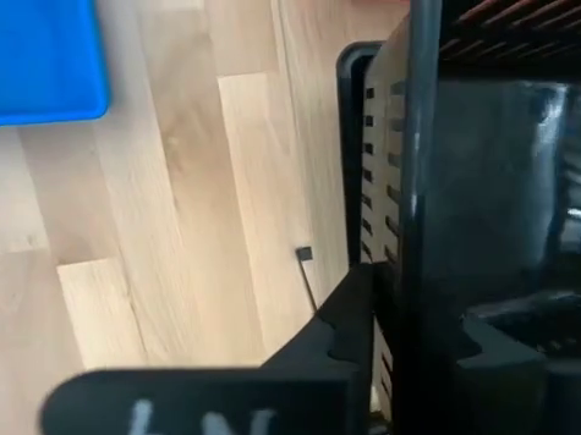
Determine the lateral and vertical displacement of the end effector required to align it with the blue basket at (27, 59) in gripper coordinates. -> left: 0.224 m and up: 0.065 m
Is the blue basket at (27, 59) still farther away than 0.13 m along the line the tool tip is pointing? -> yes
